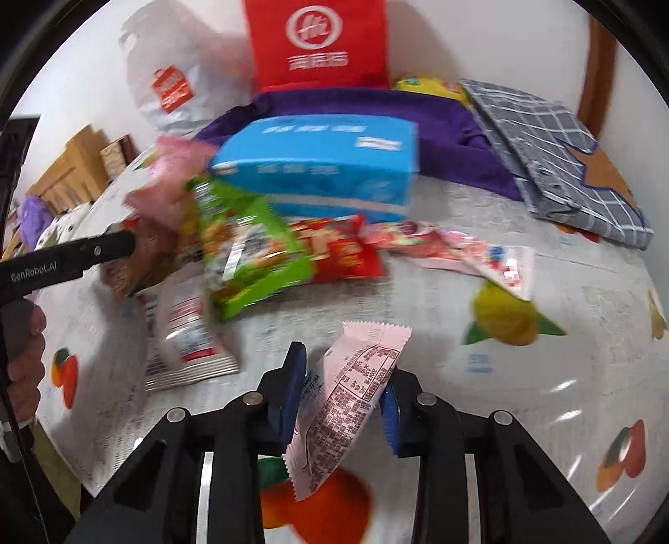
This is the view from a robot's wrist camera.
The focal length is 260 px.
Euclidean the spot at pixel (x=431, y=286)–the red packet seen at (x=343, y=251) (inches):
2
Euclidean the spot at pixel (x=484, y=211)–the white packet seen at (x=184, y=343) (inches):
10
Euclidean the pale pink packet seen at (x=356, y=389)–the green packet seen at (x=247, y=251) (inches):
3
